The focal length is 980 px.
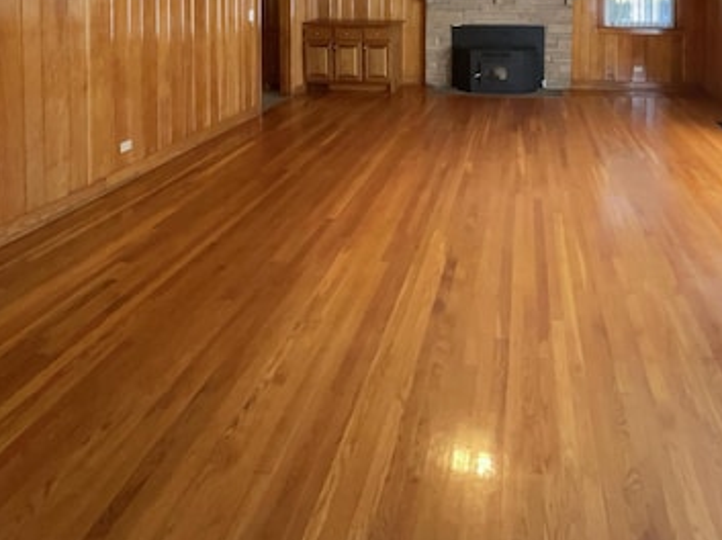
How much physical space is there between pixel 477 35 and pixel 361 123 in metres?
3.67

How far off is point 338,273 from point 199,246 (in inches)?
35.4

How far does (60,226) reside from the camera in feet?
18.5

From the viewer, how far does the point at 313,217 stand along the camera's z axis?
5709 millimetres

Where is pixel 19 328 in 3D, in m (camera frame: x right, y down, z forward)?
(-1.37, 0.23, 3.98)

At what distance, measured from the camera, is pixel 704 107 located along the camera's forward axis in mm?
10454

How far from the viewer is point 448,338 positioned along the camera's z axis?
3.81 m

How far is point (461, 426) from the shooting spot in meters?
3.06

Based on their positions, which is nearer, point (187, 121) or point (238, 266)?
point (238, 266)

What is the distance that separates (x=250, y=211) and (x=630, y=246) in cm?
224

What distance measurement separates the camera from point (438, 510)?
8.44ft

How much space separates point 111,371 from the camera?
3514mm

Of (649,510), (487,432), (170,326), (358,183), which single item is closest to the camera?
(649,510)

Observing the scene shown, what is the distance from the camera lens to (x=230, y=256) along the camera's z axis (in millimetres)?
4941

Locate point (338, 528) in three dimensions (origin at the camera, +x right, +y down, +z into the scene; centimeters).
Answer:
(-6, 64, 249)

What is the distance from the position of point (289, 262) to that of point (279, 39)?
7.54m

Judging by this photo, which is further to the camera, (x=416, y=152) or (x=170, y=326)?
(x=416, y=152)

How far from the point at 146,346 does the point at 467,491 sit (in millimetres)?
1570

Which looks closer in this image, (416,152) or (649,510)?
(649,510)

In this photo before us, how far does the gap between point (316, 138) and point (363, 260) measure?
3.94m

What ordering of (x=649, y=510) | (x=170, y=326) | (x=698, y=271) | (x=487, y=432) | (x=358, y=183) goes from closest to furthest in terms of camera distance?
1. (x=649, y=510)
2. (x=487, y=432)
3. (x=170, y=326)
4. (x=698, y=271)
5. (x=358, y=183)

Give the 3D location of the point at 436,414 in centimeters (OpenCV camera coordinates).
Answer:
(24, 46, 315)

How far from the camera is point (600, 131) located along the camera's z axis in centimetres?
888
